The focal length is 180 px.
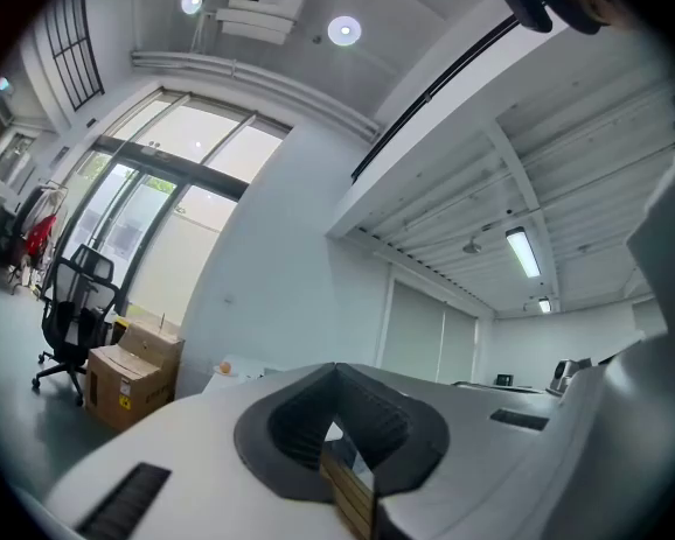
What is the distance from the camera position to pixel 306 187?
2.331m

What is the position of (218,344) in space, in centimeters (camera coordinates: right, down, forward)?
(-116.4, 72.8, 146.6)

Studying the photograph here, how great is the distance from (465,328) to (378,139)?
474.3 centimetres

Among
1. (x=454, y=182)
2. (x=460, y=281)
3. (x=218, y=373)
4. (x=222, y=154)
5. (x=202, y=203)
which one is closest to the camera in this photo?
(x=218, y=373)

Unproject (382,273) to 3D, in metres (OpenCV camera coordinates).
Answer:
(0.665, 0.051, 2.556)

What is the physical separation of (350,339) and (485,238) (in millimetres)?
2161

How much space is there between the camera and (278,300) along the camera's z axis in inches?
72.19

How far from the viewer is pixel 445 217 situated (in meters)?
1.790

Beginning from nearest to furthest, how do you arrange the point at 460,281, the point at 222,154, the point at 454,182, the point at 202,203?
1. the point at 454,182
2. the point at 202,203
3. the point at 222,154
4. the point at 460,281

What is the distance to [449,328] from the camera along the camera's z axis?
131.84 inches

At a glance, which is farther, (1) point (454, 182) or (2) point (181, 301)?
(2) point (181, 301)

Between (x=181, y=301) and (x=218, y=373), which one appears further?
(x=181, y=301)

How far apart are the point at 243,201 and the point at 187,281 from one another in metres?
1.147

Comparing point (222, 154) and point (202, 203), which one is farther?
point (222, 154)

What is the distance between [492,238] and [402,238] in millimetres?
1207

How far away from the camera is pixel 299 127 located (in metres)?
2.573

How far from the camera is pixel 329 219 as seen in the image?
2.367 meters

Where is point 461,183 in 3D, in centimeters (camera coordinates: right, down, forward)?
(115.1, -81.2, 134.3)

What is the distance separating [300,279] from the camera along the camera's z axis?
1998 mm

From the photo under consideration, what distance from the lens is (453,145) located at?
885 mm

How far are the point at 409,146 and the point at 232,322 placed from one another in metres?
2.151

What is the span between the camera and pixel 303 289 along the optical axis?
1.980m

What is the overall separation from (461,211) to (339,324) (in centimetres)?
191.1
